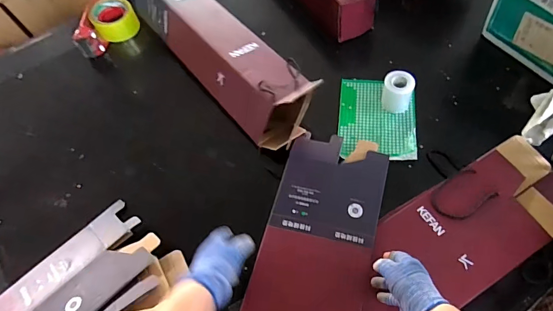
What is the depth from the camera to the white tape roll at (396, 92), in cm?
77.2
